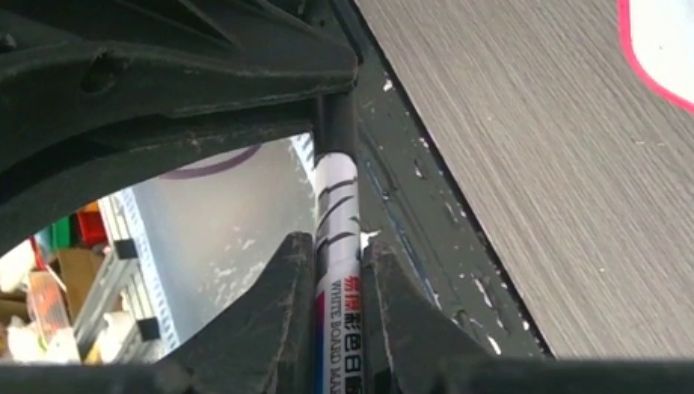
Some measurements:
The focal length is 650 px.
Q1. Estimate depth: the point at (97, 224). [inches]
A1. 113.7

Q2. Estimate depth: the point at (512, 352). [inches]
A2. 16.2

Q3. Estimate depth: the point at (6, 91). [inches]
A3. 3.6

Q4. Estimate depth: the point at (285, 323). [inches]
A4. 3.7

